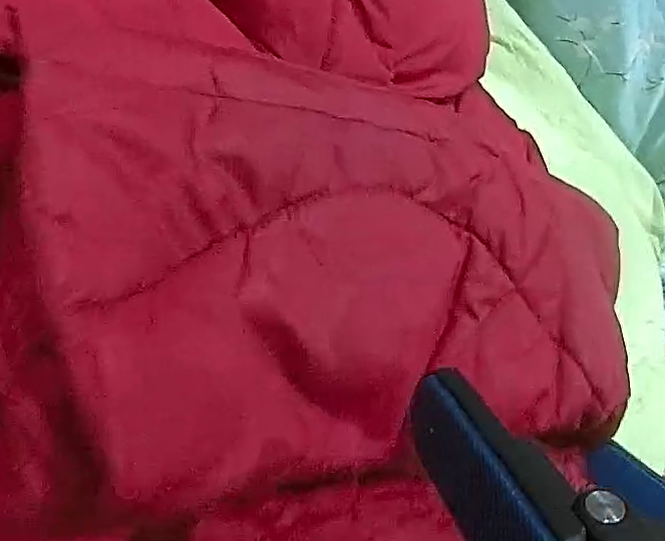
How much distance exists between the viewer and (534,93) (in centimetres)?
52.5

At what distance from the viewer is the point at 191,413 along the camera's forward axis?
0.124 m

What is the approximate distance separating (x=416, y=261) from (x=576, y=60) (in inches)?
19.89

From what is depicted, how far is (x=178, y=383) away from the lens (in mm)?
123

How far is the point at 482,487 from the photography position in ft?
0.306

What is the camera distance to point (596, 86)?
63.3 cm

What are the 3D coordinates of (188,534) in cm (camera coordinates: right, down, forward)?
(-3.4, 7.0, 14.9)

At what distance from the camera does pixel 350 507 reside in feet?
0.702

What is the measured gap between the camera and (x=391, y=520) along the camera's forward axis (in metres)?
0.228

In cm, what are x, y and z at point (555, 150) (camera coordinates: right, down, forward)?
(21.1, -10.2, 54.2)

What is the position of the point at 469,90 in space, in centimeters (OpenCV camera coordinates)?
(8.9, -10.6, 36.5)

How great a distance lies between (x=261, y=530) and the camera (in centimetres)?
17.4

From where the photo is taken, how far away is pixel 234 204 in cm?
14.4
